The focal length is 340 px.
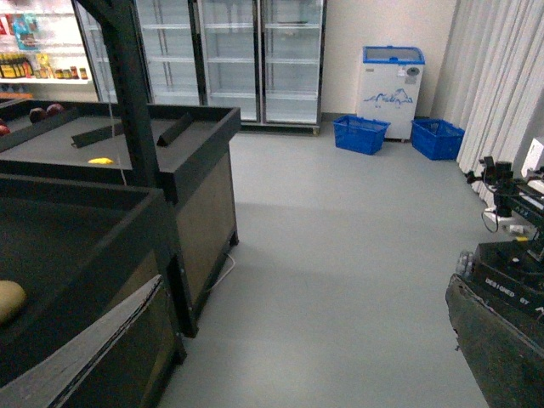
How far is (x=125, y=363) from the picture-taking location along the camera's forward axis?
80 millimetres

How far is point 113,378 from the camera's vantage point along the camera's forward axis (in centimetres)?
7.6

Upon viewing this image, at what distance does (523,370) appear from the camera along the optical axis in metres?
0.073

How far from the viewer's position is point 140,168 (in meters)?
0.880

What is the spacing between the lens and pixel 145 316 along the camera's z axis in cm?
8.9

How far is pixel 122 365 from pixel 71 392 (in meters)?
0.015

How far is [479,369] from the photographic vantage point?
0.085 meters

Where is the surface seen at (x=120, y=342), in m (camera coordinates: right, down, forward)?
(-0.035, 0.031, 0.078)

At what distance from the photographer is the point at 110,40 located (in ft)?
2.452

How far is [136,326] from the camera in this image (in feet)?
0.275

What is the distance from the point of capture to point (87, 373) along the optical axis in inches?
2.68

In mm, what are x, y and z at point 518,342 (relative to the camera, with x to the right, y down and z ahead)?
(54, 29, 74)

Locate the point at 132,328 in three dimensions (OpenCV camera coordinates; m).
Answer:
(-0.034, 0.029, 0.082)
